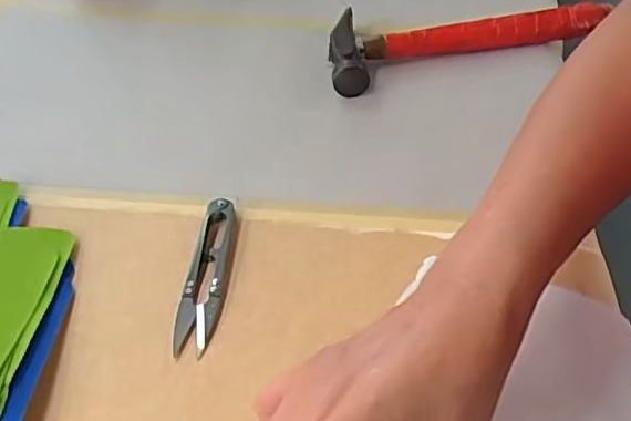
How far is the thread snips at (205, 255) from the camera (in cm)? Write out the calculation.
Edge pixels: (222, 198), (177, 358)
Actual span: about 9.9 cm
Span in the image = sqrt((222 - 177)^2 + (358 - 198)^2) = 166 px
Focal length: about 620 px
Depth = focal length * actual span / span in the image = 620 * 9.9 / 166 = 37.0 cm
